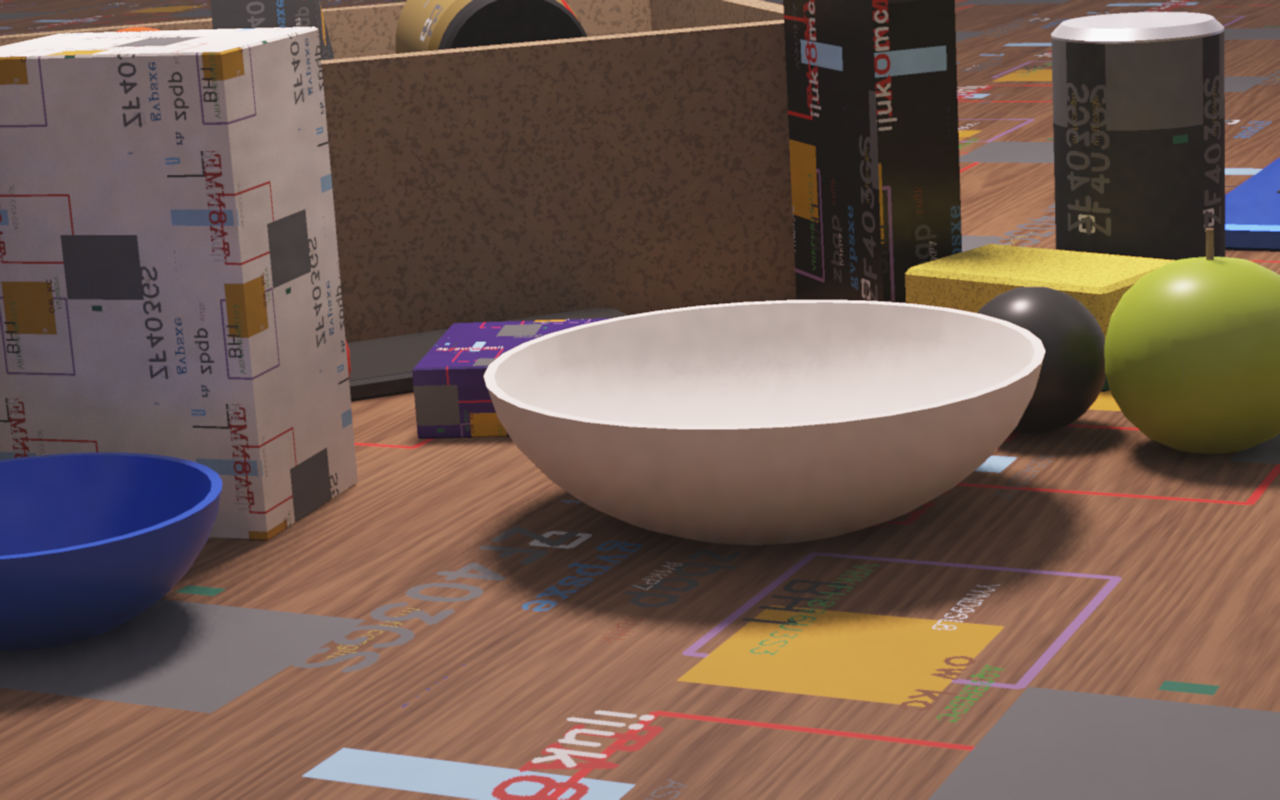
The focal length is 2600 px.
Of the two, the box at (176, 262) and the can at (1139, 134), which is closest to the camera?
The box.

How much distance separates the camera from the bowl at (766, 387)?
Around 88.1 cm.

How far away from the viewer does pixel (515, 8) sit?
Close to 114.1 cm.

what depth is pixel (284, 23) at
109.8 cm from the camera.

